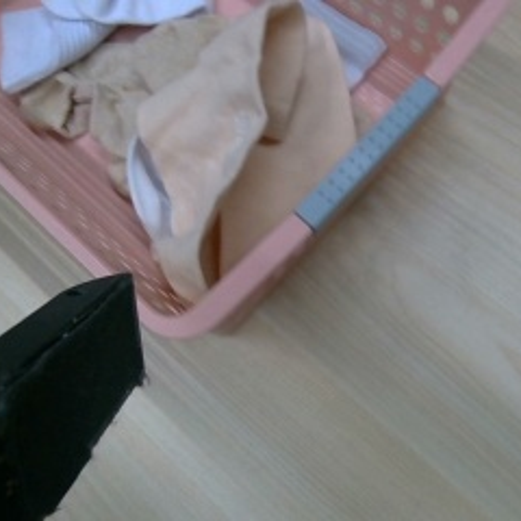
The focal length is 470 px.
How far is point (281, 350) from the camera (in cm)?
24.4
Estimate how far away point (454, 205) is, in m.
0.263
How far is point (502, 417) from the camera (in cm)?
23.2
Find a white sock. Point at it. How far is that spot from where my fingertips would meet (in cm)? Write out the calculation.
Where the fingertips would meet: at (364, 287), depth: about 11.2 cm
White sock: at (48, 40), depth: about 28.1 cm
Ahead = object depth - fingertip depth = 28.1 - 11.2 = 16.9 cm
Right of the fingertips: about -17.6 cm
Down from the fingertips: about -13.9 cm
Straight-line distance = sqrt(ahead^2 + right^2 + down^2) = sqrt(16.9^2 + (-17.6)^2 + (-13.9)^2) = 28.1 cm
